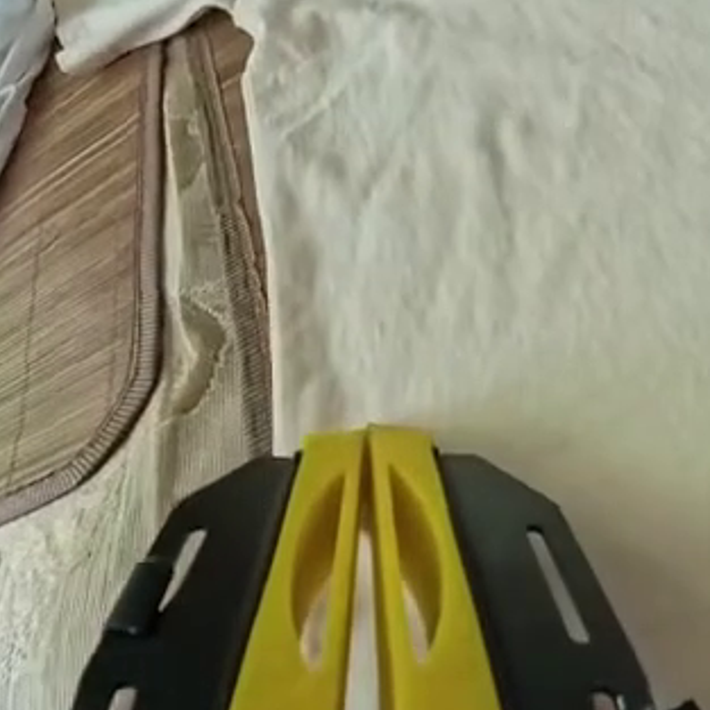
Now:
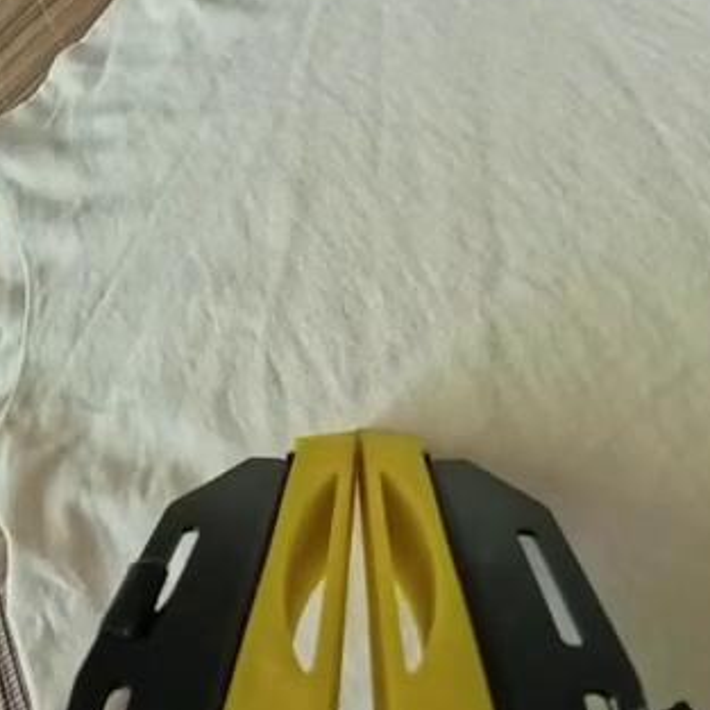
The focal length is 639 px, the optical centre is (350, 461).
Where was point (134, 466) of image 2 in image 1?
[365, 0]
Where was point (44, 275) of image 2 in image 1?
out of view
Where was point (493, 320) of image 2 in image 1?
out of view
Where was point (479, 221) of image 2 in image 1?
out of view
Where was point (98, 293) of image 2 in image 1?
out of view
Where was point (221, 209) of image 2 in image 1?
out of view
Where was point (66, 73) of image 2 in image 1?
out of view
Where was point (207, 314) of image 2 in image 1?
out of view
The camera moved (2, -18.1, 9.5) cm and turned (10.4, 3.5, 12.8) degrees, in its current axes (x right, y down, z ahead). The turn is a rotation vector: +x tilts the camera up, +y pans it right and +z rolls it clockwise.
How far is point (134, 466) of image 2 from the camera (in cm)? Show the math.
Same point in image 1: (365, 0)
Lens distortion: too large to triangulate
Estimated depth ≈ 22.5 cm
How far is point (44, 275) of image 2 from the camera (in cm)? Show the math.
Same point in image 1: out of view, so can't triangulate
Estimated depth ≈ 29.4 cm
